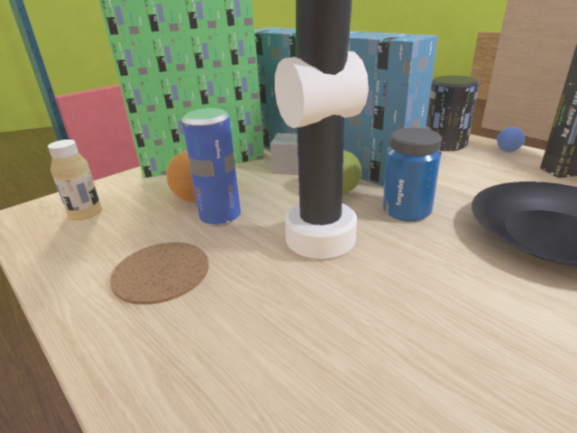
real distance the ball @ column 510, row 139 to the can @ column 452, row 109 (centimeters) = 10.4
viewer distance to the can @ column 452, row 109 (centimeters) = 63.4
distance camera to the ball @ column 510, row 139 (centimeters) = 63.4
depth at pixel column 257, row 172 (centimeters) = 63.1
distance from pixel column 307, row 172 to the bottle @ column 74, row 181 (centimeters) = 30.4
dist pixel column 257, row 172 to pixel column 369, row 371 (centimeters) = 39.3
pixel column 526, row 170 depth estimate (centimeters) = 59.5
